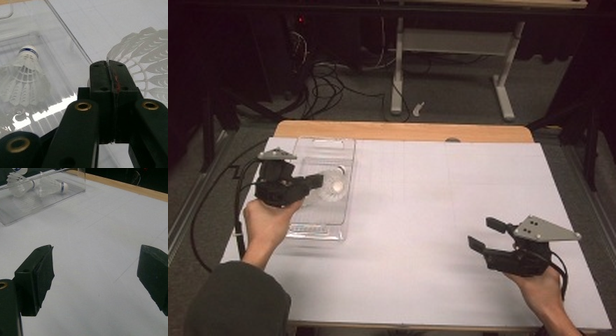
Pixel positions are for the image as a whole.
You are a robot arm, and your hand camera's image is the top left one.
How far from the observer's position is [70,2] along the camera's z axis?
37.0 centimetres

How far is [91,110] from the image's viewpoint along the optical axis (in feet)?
0.256

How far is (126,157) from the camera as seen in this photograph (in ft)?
0.748

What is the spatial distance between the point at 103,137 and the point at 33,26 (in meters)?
0.272

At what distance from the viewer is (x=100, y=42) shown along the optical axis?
32.6 cm

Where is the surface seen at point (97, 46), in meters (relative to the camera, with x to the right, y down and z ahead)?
(0.022, -0.063, 0.321)

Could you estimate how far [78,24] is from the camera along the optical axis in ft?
1.119

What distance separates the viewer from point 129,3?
0.406m

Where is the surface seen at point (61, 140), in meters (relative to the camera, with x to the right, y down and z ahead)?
(-0.007, 0.018, 0.061)

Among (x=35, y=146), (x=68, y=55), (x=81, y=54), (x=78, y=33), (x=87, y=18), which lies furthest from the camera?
(x=87, y=18)

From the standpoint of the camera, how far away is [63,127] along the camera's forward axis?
68 millimetres

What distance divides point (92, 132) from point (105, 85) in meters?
0.035

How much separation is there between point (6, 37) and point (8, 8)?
6.7cm

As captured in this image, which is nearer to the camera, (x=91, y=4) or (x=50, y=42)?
(x=50, y=42)

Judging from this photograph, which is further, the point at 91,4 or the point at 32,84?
the point at 91,4

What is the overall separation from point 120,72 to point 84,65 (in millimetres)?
186

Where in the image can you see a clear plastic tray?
[54,28]

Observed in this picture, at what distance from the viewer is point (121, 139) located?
0.090 metres

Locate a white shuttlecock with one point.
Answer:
(156, 67)
